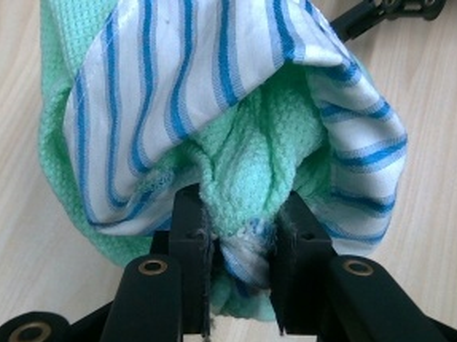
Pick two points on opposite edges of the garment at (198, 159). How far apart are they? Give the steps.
True size ≈ 10.7 cm
Opposite edges: (42, 159), (403, 159)
Size in pixels = 403 - 42 = 361 px
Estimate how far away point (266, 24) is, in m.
0.071
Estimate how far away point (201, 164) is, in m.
0.094
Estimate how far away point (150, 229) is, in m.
0.110
